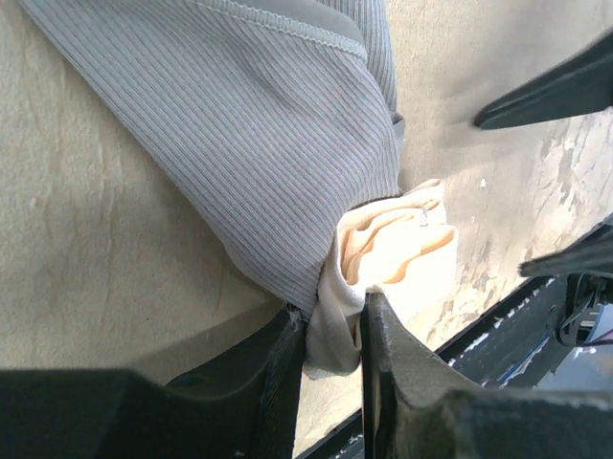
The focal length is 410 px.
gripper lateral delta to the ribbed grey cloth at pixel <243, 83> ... Left: 0.022 m
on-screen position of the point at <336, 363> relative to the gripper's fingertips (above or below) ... Below
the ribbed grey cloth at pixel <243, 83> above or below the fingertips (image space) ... Above
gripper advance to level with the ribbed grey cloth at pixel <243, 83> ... 0.015 m
